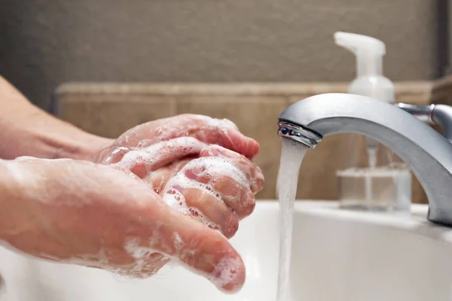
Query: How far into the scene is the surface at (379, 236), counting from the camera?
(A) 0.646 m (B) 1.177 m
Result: (A) 0.646 m
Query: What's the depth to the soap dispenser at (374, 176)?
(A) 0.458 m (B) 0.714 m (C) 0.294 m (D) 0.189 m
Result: (B) 0.714 m
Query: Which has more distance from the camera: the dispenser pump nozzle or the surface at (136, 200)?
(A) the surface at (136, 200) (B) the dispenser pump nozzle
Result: (B) the dispenser pump nozzle
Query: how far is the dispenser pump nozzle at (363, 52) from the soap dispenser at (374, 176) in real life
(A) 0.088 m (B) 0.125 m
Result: (B) 0.125 m
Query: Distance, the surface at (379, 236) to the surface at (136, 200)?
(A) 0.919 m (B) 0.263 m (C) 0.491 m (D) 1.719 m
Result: (B) 0.263 m
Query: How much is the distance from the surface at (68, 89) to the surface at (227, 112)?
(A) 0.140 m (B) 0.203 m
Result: (B) 0.203 m
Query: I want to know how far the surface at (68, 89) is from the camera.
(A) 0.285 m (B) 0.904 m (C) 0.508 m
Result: (B) 0.904 m
